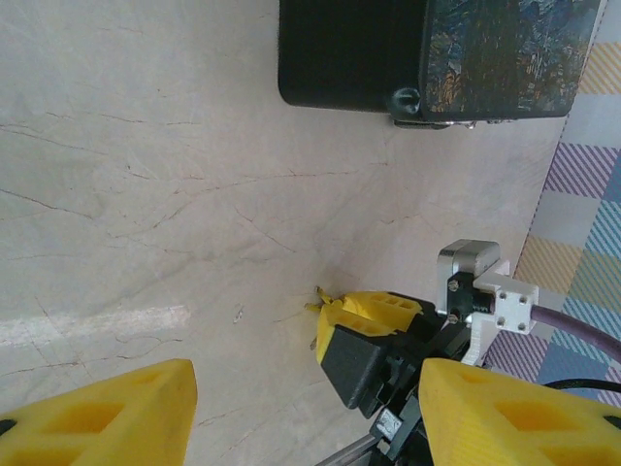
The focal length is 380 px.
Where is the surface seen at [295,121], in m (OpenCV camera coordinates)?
(-0.005, -0.065, 0.220)

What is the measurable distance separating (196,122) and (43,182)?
68 millimetres

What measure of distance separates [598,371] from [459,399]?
0.757 m

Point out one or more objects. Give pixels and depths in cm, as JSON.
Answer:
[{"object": "box", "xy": [427, 49], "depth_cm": 14.4}]

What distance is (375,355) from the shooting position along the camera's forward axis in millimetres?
224

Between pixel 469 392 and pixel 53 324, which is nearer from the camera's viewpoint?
pixel 469 392

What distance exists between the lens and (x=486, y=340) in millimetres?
210

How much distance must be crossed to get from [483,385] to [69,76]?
0.163 m

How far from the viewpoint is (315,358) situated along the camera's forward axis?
0.997 ft

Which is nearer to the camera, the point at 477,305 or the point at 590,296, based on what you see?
the point at 477,305

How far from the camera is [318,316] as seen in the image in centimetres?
29.0

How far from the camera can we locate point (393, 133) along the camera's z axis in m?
0.291

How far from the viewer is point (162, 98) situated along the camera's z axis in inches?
6.47

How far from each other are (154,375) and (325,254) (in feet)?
0.658

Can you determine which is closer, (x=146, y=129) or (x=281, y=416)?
(x=146, y=129)

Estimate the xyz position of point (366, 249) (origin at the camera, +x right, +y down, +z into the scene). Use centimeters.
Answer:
(5.0, 1.2, 31.0)

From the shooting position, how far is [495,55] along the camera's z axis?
18.5 centimetres

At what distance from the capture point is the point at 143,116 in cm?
16.1
